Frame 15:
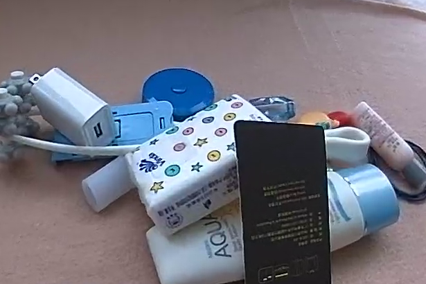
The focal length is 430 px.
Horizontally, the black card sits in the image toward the right.
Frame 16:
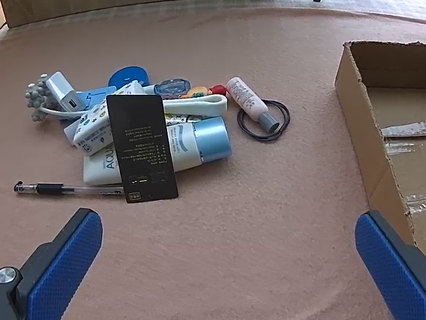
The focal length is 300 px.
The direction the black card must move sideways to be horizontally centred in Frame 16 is right.
